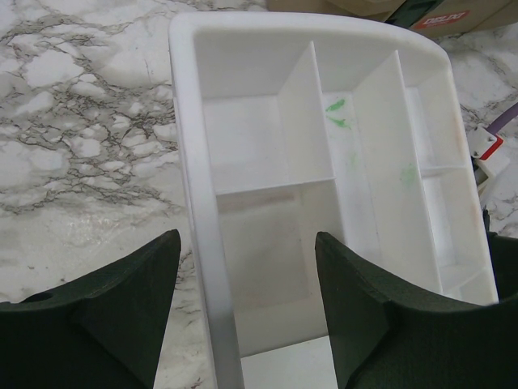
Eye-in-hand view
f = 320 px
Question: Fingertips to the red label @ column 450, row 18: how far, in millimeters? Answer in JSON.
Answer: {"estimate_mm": 434}

